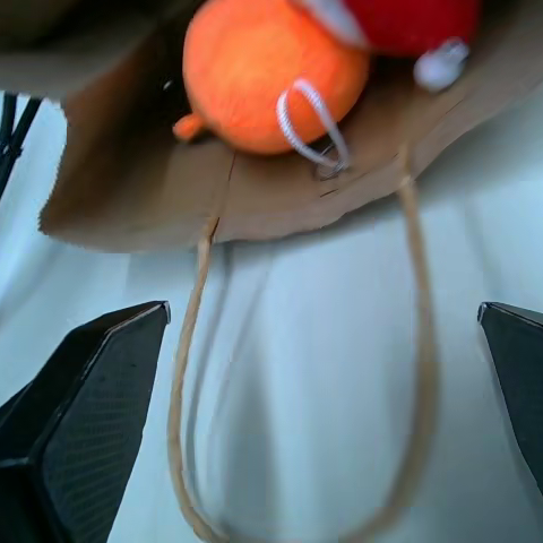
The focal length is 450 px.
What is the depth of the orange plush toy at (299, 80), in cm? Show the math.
Physical size ~ 6.1 cm
Edges: (184, 65), (362, 89)
Size in pixels = sqrt((362 - 184)**2 + (89 - 65)**2) = 180 px
Distance from the camera = focal length * physical size / size in pixels = 450 * 6.1 / 180 = 15.2 cm
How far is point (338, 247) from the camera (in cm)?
14.6
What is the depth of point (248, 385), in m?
0.14
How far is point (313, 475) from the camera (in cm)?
11.9
